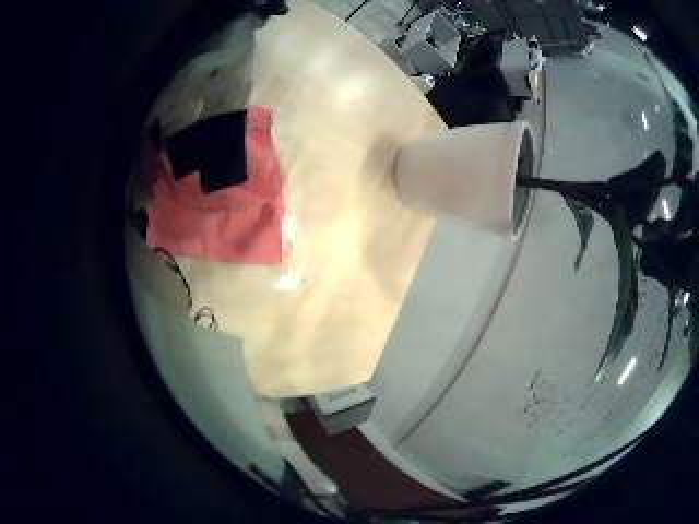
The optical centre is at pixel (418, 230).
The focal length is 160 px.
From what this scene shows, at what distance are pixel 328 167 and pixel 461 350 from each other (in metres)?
0.90

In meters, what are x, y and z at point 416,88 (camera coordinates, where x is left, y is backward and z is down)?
(0.007, -0.267, -0.291)

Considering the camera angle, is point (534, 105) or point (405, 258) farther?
point (534, 105)

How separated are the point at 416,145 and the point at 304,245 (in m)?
0.24

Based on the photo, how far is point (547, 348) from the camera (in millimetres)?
477

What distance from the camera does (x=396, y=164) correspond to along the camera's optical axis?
287mm

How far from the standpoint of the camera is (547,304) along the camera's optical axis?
21.11 inches

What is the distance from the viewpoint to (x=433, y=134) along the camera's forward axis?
25.4cm

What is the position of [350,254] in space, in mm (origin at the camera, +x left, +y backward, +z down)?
(120, -272, 41)

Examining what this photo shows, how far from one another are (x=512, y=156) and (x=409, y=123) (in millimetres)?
219

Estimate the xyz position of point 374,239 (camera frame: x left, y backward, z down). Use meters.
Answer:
(0.084, -0.301, 0.016)

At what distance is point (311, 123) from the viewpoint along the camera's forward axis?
6.73 inches

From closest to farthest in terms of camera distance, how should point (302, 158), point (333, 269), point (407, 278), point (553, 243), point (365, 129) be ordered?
point (302, 158), point (365, 129), point (333, 269), point (407, 278), point (553, 243)

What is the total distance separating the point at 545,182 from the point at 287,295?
415 mm

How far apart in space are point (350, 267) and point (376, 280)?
73mm

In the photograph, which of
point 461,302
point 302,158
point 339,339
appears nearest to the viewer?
point 302,158

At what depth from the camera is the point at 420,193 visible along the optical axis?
261mm

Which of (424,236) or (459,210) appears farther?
(424,236)

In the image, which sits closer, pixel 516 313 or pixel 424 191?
pixel 424 191

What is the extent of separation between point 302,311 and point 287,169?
22.6 cm

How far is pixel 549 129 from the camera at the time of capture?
0.67 m

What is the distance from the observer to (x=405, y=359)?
83.0 cm

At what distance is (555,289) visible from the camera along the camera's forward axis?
532 mm
